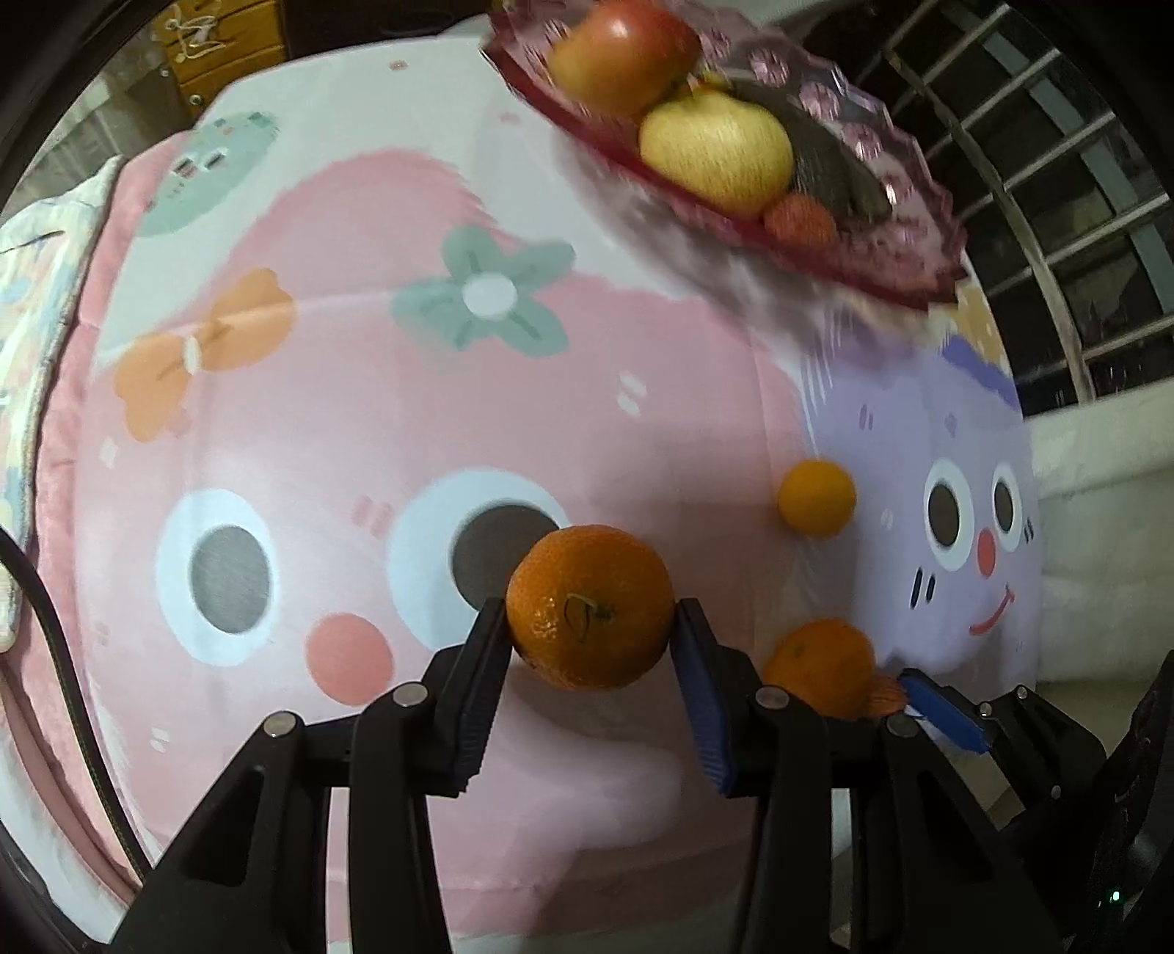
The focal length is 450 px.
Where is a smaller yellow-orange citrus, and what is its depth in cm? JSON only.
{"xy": [817, 492], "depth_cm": 15.3}
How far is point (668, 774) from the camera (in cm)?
15.3
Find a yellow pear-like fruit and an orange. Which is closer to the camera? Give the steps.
Yellow pear-like fruit: at (715, 144), depth ≈ 12.7 cm
Orange: at (588, 597), depth ≈ 10.0 cm
Comparison: 10.0 < 12.7
Closer to the camera: orange
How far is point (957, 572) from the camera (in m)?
0.202
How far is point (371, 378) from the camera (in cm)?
15.0
